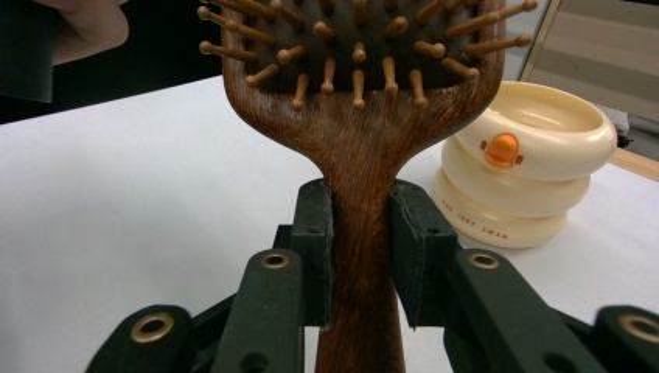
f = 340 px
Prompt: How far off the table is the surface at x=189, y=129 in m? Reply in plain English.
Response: The surface at x=189, y=129 is 0.000 m above the table.

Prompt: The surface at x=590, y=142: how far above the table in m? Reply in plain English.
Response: Relative to the table, the height of the surface at x=590, y=142 is 0.095 m.

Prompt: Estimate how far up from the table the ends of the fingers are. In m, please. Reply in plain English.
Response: The fingertips are 0.119 m off the table.

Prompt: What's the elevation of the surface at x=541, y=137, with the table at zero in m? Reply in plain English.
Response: The surface at x=541, y=137 is 0.097 m above the table.

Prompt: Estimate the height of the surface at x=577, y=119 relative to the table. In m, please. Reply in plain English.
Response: The surface at x=577, y=119 is 0.089 m above the table.

